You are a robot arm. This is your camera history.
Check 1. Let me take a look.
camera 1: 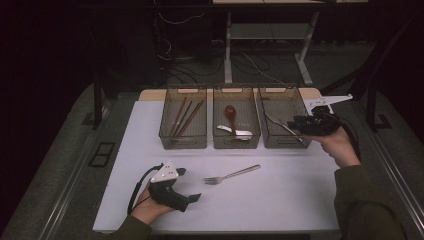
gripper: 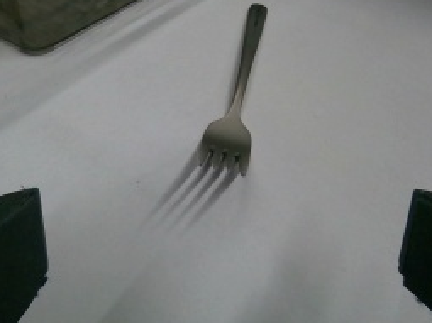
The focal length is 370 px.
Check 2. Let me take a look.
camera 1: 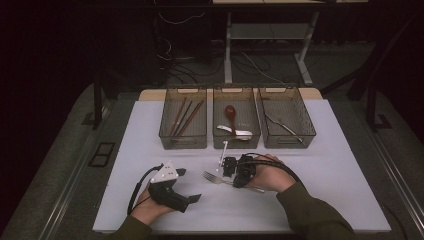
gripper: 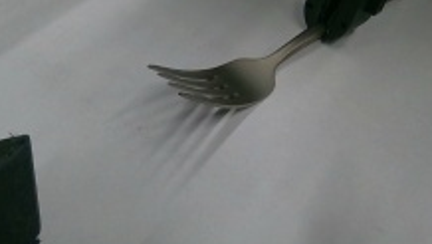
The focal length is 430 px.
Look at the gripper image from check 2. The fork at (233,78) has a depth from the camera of 17.9 cm.
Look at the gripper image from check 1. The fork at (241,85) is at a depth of 21.1 cm.
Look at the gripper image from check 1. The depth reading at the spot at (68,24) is 20.8 cm.
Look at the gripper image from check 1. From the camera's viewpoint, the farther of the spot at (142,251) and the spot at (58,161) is the spot at (58,161).
